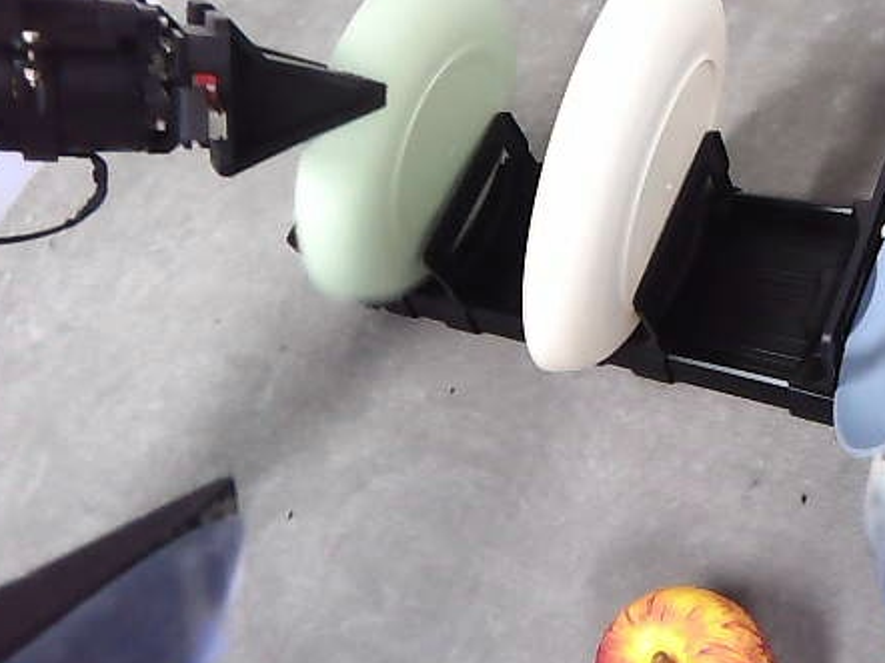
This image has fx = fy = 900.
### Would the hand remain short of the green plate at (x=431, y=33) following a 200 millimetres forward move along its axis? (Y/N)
Y.

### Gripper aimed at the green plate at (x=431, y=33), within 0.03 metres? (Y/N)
N.

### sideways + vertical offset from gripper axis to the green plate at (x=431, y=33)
63 millimetres to the left, then 48 millimetres up.

